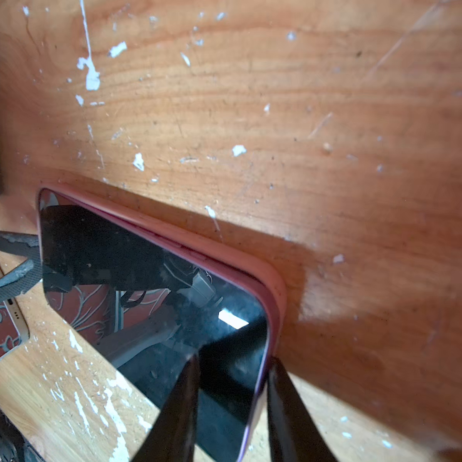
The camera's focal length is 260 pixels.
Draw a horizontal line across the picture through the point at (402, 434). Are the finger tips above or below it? Above
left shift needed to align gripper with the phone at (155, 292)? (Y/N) Y
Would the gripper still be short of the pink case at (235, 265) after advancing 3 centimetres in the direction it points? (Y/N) N
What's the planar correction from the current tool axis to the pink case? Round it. Right 0 centimetres and up 3 centimetres
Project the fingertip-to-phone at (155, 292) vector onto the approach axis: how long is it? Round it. 2 centimetres
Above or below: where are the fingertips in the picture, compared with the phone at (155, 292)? Below
